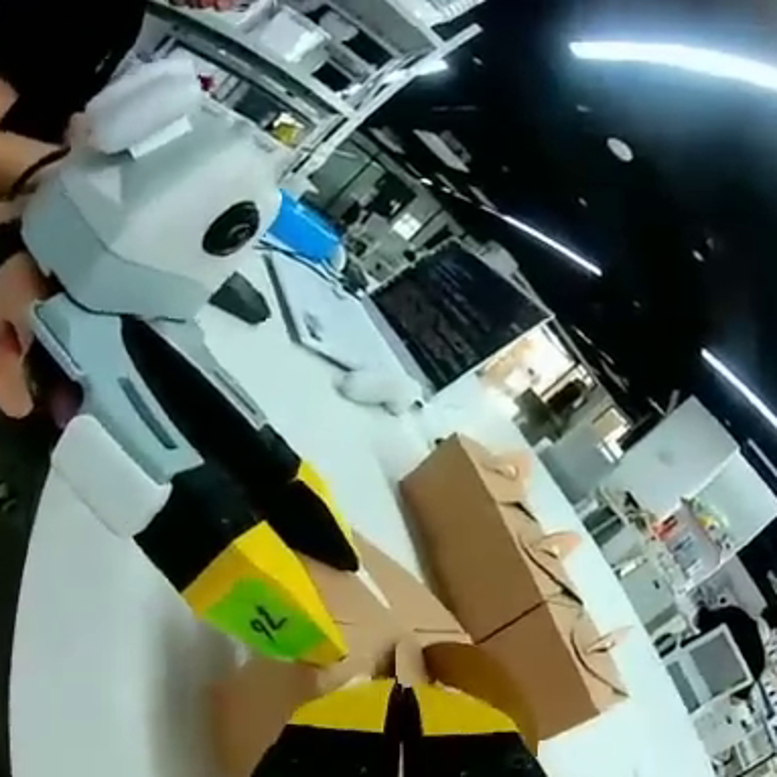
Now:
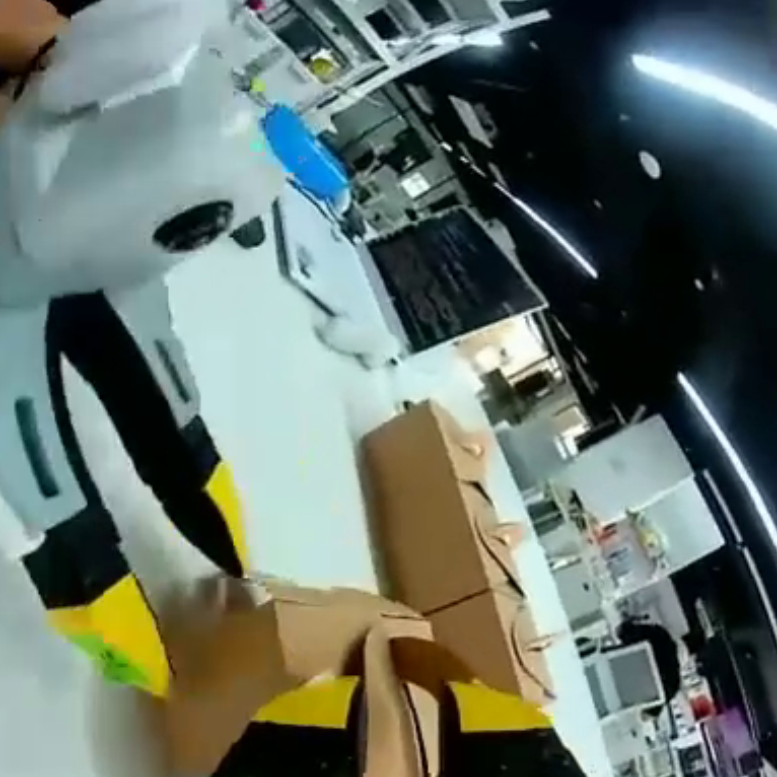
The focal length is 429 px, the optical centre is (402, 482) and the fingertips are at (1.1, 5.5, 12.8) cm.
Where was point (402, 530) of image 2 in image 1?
[454, 563]
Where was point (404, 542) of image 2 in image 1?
[458, 574]
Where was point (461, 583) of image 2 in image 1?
[517, 601]
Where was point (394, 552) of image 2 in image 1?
[450, 585]
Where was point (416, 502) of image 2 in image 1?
[461, 532]
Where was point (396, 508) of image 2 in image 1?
[444, 543]
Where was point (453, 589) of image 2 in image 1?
[510, 609]
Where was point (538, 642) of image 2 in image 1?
[601, 643]
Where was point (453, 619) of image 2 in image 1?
[512, 636]
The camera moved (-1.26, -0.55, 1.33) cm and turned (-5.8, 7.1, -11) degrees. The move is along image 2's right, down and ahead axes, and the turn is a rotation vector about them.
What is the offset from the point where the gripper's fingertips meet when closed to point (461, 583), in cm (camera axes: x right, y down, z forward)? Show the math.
Same point in image 1: (517, 601)
Lens distortion: too large to triangulate
Depth by eye ≈ 31.6 cm
Right of the camera ≈ 4.5 cm
Down from the camera ≈ 7.6 cm
From the fingertips = (right, down, depth) - fingertips = (4.5, 7.6, 31.6) - (1.1, 5.5, 12.8) = (3.4, 2.1, 18.8) cm
Is that point where the fingertips would close? no
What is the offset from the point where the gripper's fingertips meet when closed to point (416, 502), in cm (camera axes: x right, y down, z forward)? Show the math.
Same point in image 1: (461, 532)
Lens distortion: small
Corrected for the turn = (461, 532) rotated by (5.8, -7.1, 11) degrees = (401, 493)
Disparity in x = 401 - 416 = -15 px
Pixels from centre = 401 - 402 = -1 px
Depth = (focal length · move right - pixels from centre · move ahead) / disparity = (429 · (-1.26) - (-1) · 1.33) / (-15) = (-540.54 - (-1.33)) / (-15) = -539.21 / (-15) = 35.9 cm
Right of the camera = (x - centre x) · depth / focal length = (416 - 402) · 35.9 / 429 = 1.2 cm
Down from the camera = (y - centre y) · depth / focal length = (502 - 482) · 35.9 / 429 = 1.7 cm
From the fingertips = (right, down, depth) - fingertips = (1.2, 1.7, 35.9) - (1.1, 5.5, 12.8) = (0.1, -3.8, 23.1) cm
Is that point where the fingertips would close? no
